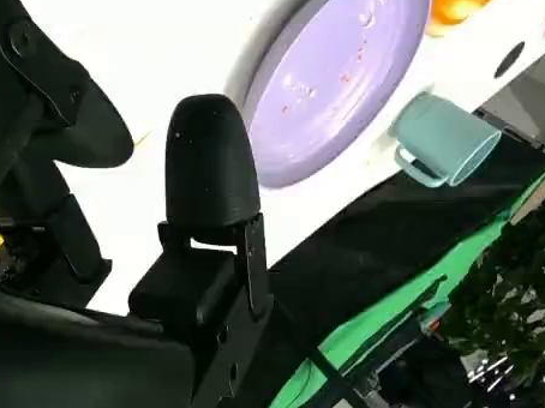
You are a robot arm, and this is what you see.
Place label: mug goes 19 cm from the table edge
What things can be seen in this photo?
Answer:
There is a purple plate, a teal mug, part of an orange object, a white table, black gripper fingers, a strip of green material and some leafy foliage.
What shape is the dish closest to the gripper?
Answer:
It is round, appearing as an oval from this angle.
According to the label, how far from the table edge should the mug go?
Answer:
The label says the mug should go 19 cm from the table edge.
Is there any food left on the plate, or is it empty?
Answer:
The plate has no food on it apart from a few small reddish specks.
The mug located at (438, 141) — how wide is it in reality, in m? Round it.
Answer:
around 0.12m
